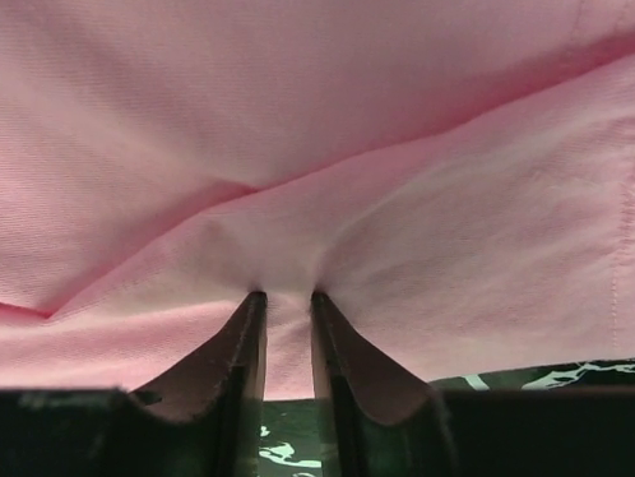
**Question:** Which has the lower depth value, point (418, 292) or point (621, 33)?
**Answer:** Point (621, 33).

**Question:** Distance from point (188, 237) to point (282, 10)?
**Answer:** 59 mm.

**Question:** Compare the depth of point (188, 237) and point (372, 83); which is closer to the camera?
**Answer:** Point (372, 83).

**Question:** Find which of point (426, 282) and point (282, 10) lies farther from the camera.
**Answer:** Point (426, 282).

**Question:** Distance of point (489, 346) from the lens?
**Answer:** 154 mm.

**Question:** Determine the distance from point (426, 282) to point (489, 346).
**Answer:** 37 mm.

